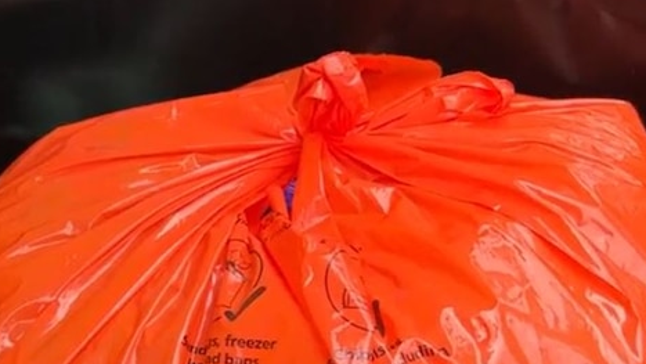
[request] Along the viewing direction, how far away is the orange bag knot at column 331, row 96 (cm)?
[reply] 100.4
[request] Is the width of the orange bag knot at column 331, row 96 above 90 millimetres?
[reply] no
